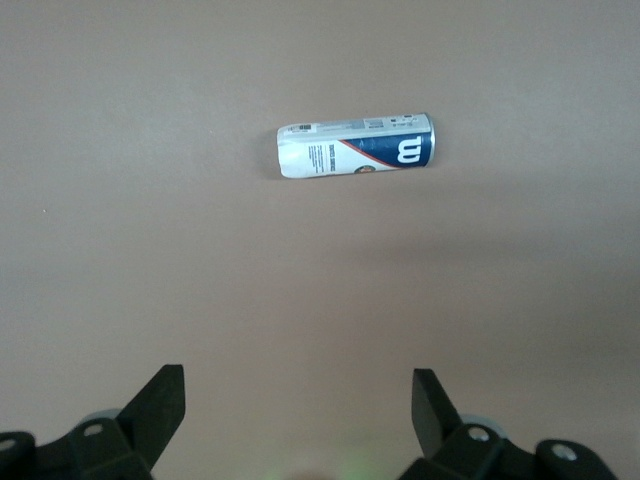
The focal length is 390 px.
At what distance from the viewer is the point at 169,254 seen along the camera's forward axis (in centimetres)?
61.4

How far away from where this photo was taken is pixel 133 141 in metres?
0.573

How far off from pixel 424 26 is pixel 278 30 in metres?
0.209

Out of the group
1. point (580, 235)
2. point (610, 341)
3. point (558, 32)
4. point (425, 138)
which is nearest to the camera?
point (425, 138)

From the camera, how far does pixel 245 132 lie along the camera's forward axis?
0.576 m

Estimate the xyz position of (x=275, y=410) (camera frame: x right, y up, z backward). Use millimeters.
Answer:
(-84, -294, -683)

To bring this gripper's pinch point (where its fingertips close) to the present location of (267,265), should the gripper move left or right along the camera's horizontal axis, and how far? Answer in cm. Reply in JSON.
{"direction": "left", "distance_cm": 7.9}

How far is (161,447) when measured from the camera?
0.130m

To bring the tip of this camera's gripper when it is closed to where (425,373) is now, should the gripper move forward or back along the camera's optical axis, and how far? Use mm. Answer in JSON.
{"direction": "back", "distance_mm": 21}

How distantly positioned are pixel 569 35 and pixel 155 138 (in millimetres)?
626

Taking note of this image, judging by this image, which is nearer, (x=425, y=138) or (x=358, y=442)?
(x=425, y=138)

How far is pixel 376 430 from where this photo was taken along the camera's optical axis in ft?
2.295

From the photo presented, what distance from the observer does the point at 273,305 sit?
63.9cm

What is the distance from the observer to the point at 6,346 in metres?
0.639

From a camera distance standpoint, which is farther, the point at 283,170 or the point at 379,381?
the point at 379,381

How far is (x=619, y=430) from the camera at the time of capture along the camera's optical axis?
2.354 feet

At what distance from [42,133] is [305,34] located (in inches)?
16.23

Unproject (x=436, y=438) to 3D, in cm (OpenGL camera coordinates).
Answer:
(3.5, -6.0, -11.8)

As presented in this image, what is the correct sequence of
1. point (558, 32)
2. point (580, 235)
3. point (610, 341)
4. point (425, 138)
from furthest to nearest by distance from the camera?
point (610, 341)
point (580, 235)
point (558, 32)
point (425, 138)

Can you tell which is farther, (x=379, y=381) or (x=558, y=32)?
(x=379, y=381)

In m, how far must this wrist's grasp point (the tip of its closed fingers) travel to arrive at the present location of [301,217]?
0.456

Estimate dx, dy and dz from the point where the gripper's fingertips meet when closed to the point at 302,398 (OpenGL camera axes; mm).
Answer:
(-26, -209, -516)

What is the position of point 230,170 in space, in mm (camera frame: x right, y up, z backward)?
(-141, 112, -588)

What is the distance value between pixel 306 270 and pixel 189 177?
0.231m

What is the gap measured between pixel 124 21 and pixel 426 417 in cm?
63.3

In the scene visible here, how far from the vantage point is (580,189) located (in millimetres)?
612

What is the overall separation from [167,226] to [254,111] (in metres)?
0.222
